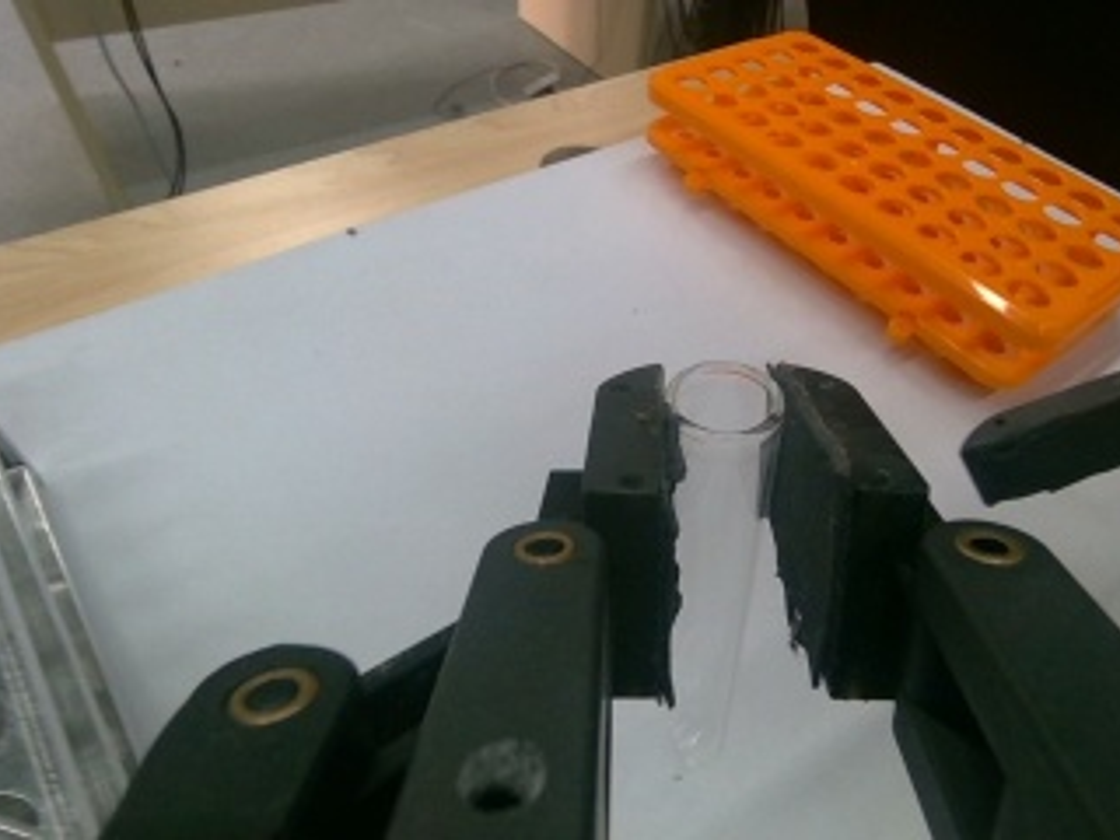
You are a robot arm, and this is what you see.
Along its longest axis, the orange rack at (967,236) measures 24.3 centimeters.
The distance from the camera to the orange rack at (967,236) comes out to 32.0 centimeters.
